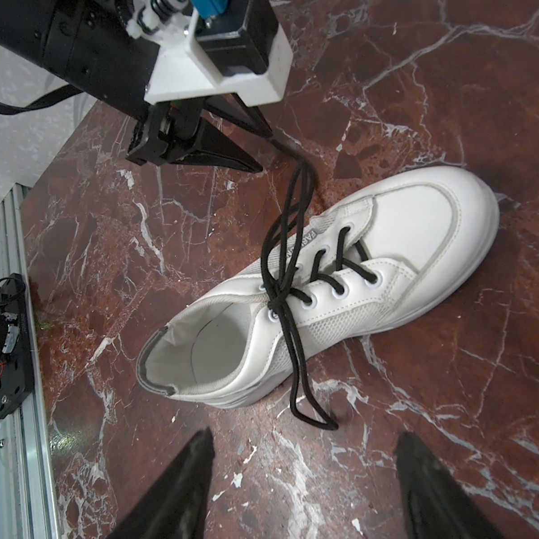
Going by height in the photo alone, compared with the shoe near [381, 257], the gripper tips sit lower.
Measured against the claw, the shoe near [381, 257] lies right.
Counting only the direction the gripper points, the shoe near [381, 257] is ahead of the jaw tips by 3.8 in.
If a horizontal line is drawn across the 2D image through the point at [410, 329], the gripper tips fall below it.
